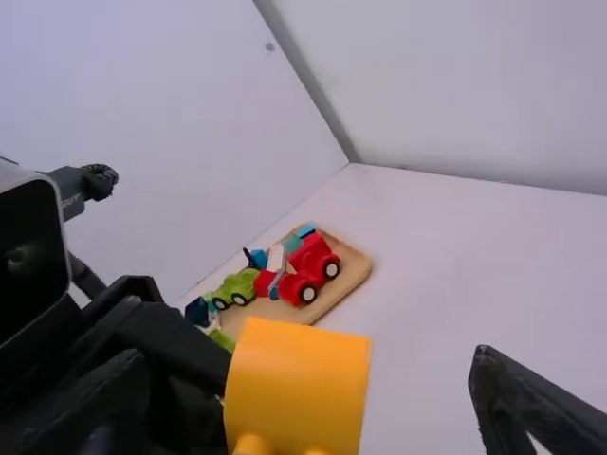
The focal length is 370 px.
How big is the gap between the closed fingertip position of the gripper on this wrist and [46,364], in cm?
7.9

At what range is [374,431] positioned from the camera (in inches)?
12.20

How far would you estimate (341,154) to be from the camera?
2.808 ft

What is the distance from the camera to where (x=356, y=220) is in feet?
2.082

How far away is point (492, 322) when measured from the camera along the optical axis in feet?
1.079

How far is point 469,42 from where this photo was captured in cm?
42.1

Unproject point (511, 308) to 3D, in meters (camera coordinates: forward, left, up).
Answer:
(0.330, -0.185, -0.068)

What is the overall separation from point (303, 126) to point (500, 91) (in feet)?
1.463

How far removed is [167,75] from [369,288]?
1.766 feet

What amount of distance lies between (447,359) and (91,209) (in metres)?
0.655

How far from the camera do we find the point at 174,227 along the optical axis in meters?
0.755

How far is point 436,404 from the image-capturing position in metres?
0.298

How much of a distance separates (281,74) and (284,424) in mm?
773

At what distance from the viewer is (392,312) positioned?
0.411m

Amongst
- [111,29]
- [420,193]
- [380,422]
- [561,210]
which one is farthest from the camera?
[111,29]

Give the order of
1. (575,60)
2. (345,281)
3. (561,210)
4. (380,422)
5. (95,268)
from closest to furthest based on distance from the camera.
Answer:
1. (380,422)
2. (575,60)
3. (561,210)
4. (345,281)
5. (95,268)

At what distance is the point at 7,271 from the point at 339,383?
8.8 cm

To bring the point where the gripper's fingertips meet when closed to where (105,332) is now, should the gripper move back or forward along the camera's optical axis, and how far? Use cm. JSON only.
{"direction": "forward", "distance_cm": 2.5}

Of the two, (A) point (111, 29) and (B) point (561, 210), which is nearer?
(B) point (561, 210)

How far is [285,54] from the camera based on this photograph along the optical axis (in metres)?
0.759

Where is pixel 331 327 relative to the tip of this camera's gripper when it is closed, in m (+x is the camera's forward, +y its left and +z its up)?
(0.355, -0.032, -0.081)

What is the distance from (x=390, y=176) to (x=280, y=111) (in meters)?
0.271

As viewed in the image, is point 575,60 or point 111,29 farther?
point 111,29

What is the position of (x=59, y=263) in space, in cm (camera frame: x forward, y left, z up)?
(11.0, 7.3, -0.9)

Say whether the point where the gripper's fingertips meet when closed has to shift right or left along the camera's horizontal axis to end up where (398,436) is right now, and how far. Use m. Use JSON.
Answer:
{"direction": "right", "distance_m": 0.075}

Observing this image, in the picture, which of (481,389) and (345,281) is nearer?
(481,389)

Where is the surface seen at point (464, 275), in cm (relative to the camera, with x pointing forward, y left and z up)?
(39.5, -17.0, -4.6)
